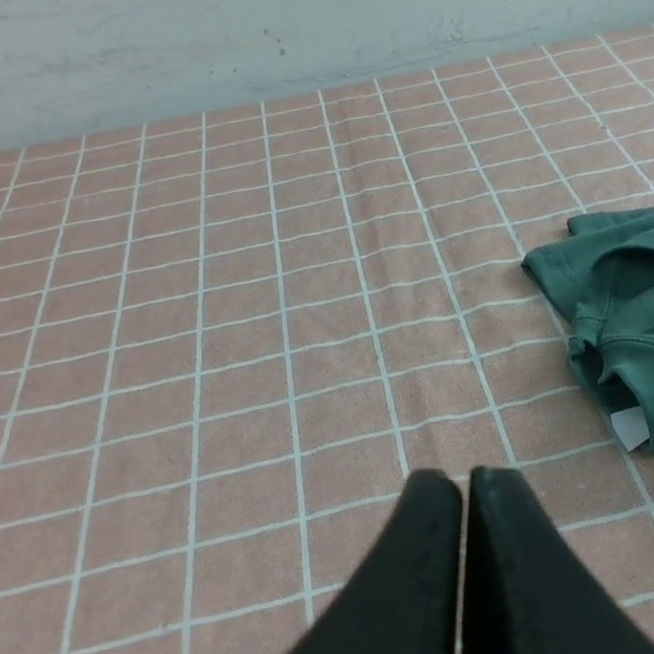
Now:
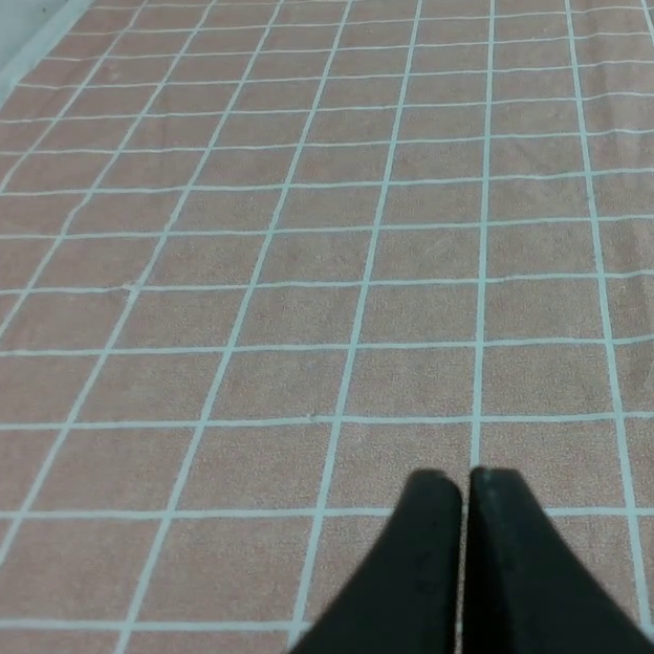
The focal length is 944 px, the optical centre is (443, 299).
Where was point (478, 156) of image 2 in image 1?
[278, 331]
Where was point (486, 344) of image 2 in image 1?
[308, 518]
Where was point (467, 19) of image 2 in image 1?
[249, 190]
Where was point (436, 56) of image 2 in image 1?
[226, 233]
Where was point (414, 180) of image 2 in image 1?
[224, 366]
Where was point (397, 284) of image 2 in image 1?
[223, 475]
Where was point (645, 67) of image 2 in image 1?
[409, 217]
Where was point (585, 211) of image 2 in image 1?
[376, 369]
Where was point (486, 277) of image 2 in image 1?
[301, 451]
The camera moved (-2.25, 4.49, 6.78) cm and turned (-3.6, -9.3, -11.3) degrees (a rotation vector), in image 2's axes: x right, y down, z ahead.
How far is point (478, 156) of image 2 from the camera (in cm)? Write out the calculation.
Same point in image 1: (278, 331)
Lens distortion: small
Without the rotation = (278, 331) rotated by (3.6, 9.3, 11.3) degrees = (435, 254)
Parallax in y = 254 − 156 = 98 px
Pixels from centre = 254 − 299 = -45 px
Depth = (focal length × move down − pixels from centre × move ahead) / parallax = (944 × 4.49 − (-45) × 6.78) / 98 = (4238.56 − (-305.1)) / 98 = 4543.66 / 98 = 46.4 cm
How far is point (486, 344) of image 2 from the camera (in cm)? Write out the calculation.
Same point in image 1: (308, 518)
Lens distortion: small
Without the rotation = (308, 518) rotated by (3.6, 9.3, 11.3) degrees = (428, 439)
Parallax in y = 439 − 344 = 95 px
Pixels from centre = 439 − 299 = 140 px
Depth = (focal length × move down − pixels from centre × move ahead) / parallax = (944 × 4.49 − 140 × 6.78) / 95 = (4238.56 − 949.2) / 95 = 3289.36 / 95 = 34.6 cm
